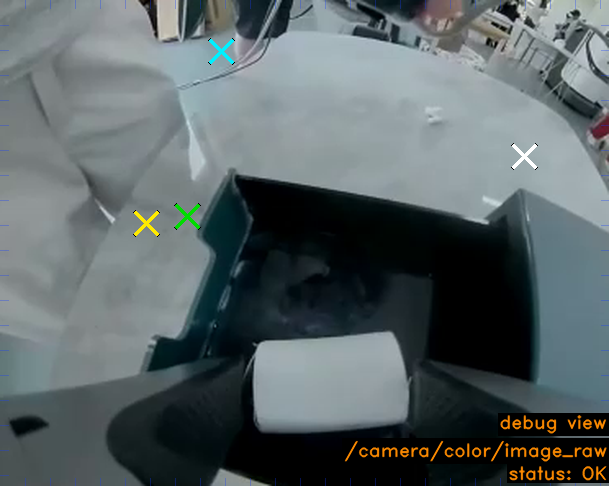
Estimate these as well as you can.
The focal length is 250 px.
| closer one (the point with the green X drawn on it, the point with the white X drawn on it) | The point with the green X drawn on it. |
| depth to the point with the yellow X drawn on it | 20 cm. |
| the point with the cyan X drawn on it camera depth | 169 cm. |
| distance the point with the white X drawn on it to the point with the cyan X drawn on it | 228 cm. |
